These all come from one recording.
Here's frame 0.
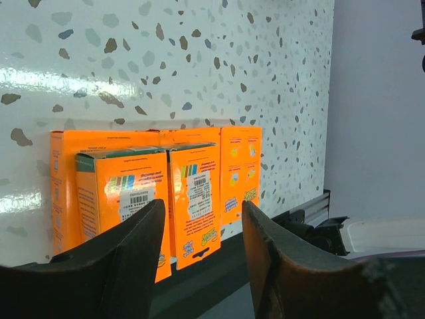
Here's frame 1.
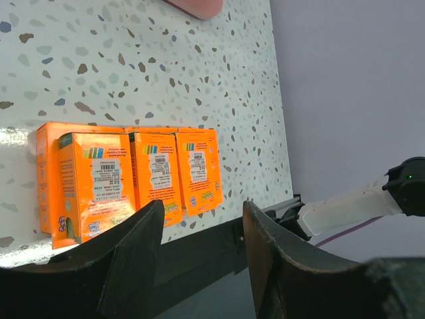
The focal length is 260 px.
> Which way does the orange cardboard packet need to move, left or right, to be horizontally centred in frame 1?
Right.
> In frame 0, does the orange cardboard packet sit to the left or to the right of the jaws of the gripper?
Left.
